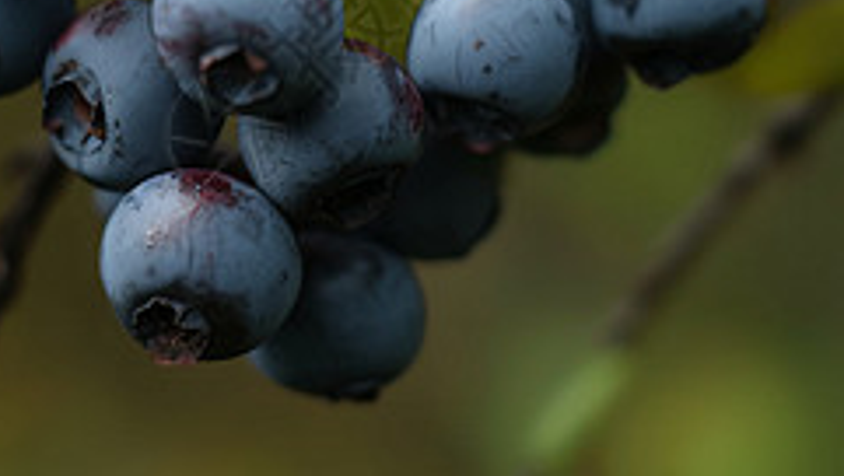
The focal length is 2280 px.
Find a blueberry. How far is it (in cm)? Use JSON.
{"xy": [197, 267], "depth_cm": 12.5}
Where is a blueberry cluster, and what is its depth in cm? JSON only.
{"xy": [288, 89], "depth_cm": 12.3}
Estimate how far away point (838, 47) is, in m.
0.192
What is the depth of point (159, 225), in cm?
12.6
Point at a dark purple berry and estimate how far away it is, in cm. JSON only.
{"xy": [120, 99], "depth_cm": 12.9}
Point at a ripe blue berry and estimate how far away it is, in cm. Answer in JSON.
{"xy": [597, 82], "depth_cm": 14.7}
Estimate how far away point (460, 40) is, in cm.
12.9
